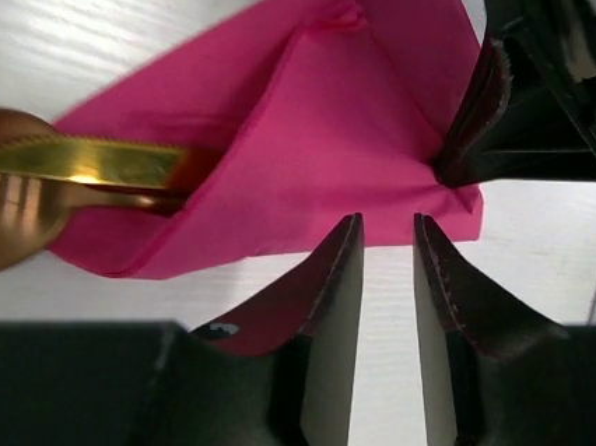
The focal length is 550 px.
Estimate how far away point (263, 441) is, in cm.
6.0
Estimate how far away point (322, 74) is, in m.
0.221
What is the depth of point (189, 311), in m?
0.213
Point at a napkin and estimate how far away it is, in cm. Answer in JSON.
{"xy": [328, 88], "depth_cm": 22.2}
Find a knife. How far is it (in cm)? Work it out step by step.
Location: (111, 162)
Endpoints: (94, 184), (99, 138)
Apparent span = √((99 - 94)² + (184 - 138)²) = 46 px
Actual span ≈ 1.4 cm
Distance from the camera = focal length · actual span / apparent span = 550 · 1.4 / 46 = 16.7 cm
